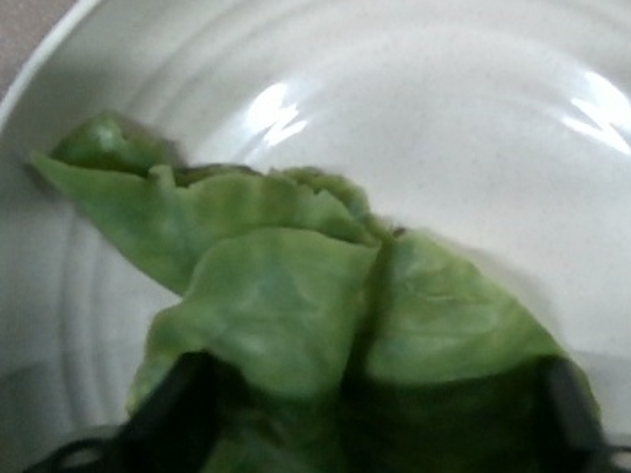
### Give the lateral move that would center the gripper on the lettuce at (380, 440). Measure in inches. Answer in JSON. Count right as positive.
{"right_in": 0.1}

